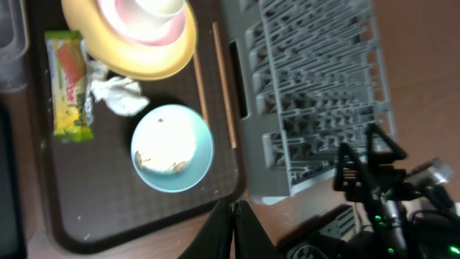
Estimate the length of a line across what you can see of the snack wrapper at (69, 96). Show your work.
True size ≈ 13.7 cm
Endpoints: (64, 30), (74, 141)
Size in pixels = √((74 − 64)² + (141 − 30)²) = 111 px
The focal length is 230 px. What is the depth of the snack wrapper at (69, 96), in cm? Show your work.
Distance from the camera = focal length × true size ÷ size in pixels = 230 × 13.7 ÷ 111 = 28.4 cm
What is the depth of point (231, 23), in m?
0.434
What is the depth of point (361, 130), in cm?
64.9
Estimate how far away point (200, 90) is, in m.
0.404
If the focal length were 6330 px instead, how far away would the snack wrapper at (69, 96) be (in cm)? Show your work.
Distance from the camera = focal length × true size ÷ size in pixels = 6330 × 13.7 ÷ 111 = 781.3 cm
